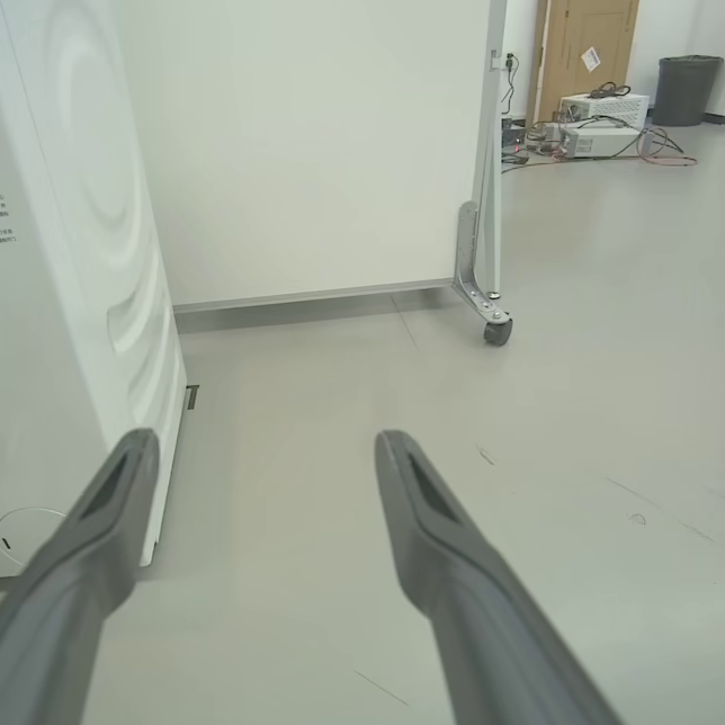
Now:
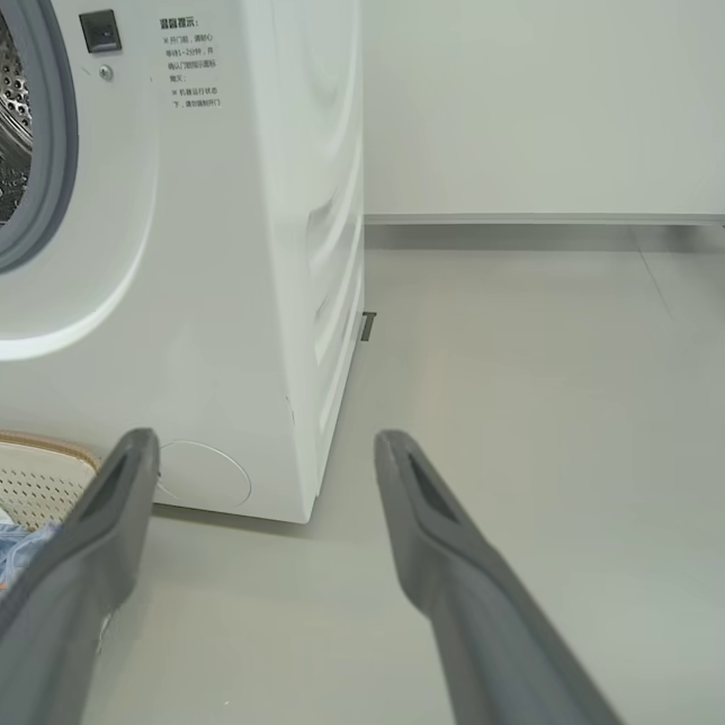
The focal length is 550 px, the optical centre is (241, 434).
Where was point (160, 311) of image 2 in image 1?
out of view
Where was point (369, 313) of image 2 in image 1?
[192, 386]
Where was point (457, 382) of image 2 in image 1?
[268, 431]
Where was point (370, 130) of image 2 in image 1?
[170, 236]
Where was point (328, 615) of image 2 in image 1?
[179, 639]
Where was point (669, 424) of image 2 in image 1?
[426, 439]
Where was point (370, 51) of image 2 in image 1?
[158, 175]
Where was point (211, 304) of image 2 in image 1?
[32, 388]
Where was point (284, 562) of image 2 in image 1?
[137, 604]
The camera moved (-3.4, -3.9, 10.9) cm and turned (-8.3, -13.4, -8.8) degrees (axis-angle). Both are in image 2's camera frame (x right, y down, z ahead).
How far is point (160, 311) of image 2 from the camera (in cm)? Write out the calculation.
Match in image 1: out of view, so can't triangulate
Estimated depth: about 43.0 cm
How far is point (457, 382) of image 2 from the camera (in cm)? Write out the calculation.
Match in image 1: (268, 431)
Lens distortion: small
Corrected for the turn = (268, 431) rotated by (8.3, 13.4, 8.8) degrees = (408, 364)
Parallax in x = 408 - 457 = -49 px
Pixels from centre = 408 - 241 = 167 px
Depth = (focal length * move right - pixels from centre * move ahead) / parallax = (550 * (-3.4) - 167 * 10.9) / (-49) = (-1870 - 1820.3) / (-49) = -3690.3 / (-49) = 75.3 cm
